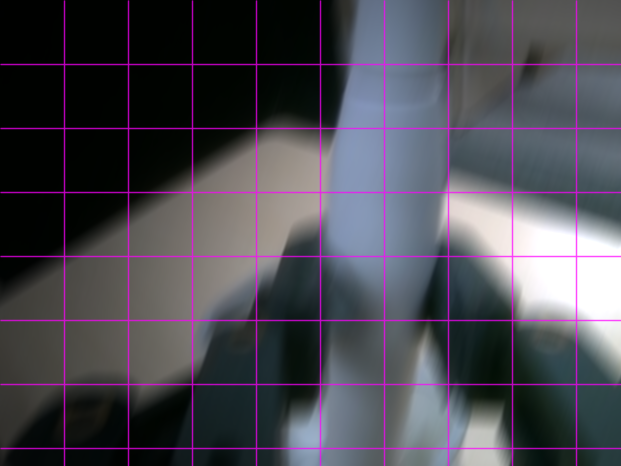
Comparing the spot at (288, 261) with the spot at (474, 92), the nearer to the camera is the spot at (288, 261).
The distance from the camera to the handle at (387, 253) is 83 mm.
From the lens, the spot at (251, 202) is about 516 mm away.
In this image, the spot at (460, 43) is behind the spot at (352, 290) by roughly 1392 mm.
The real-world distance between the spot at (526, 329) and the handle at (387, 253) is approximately 28 mm.
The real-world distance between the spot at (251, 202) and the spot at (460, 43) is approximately 1313 mm.
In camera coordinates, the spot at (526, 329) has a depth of 67 mm.
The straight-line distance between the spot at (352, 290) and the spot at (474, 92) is 1774 mm.
